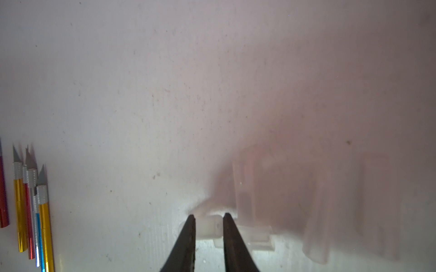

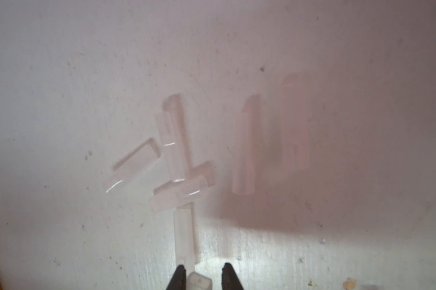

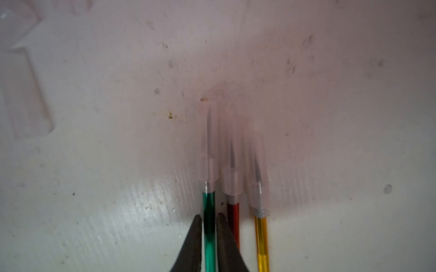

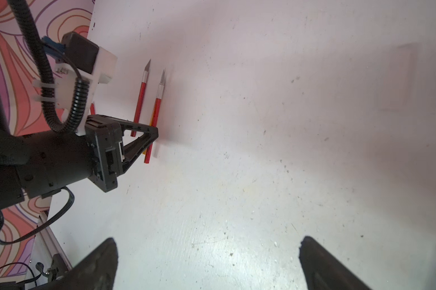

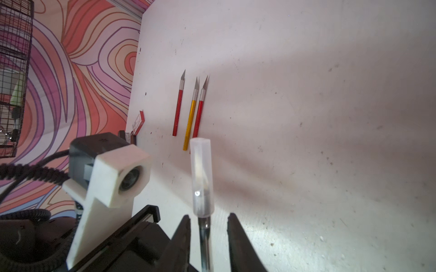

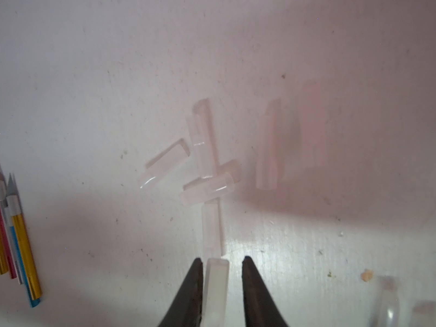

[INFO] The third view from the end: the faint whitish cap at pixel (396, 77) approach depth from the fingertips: 9 cm
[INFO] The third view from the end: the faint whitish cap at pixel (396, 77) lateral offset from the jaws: right: 15 cm
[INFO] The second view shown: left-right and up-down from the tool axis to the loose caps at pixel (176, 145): left: 2 cm; up: 5 cm
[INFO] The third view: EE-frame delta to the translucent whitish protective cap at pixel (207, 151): left: 0 cm; up: 4 cm; forward: 2 cm
